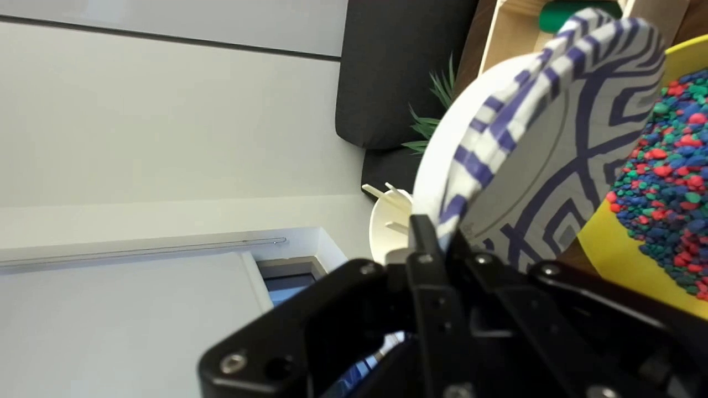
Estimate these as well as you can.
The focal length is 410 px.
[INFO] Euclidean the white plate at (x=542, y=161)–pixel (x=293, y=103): 1372 mm.
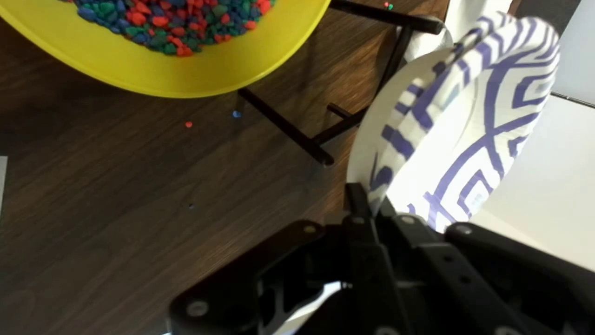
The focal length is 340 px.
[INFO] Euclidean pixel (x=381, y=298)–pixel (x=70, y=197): 233 mm.
